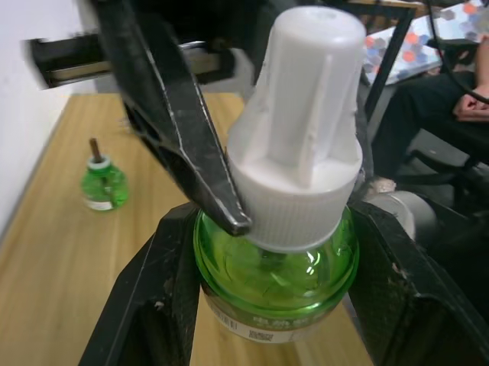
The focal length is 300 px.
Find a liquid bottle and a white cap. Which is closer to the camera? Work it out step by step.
Liquid bottle: pixel (103, 184), depth ≈ 28.9 cm
White cap: pixel (299, 152), depth ≈ 5.5 cm
Depths: 5.5 < 28.9
Closer: white cap
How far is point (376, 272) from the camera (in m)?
0.068
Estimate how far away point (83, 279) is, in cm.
25.7
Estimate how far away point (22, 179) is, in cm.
33.5
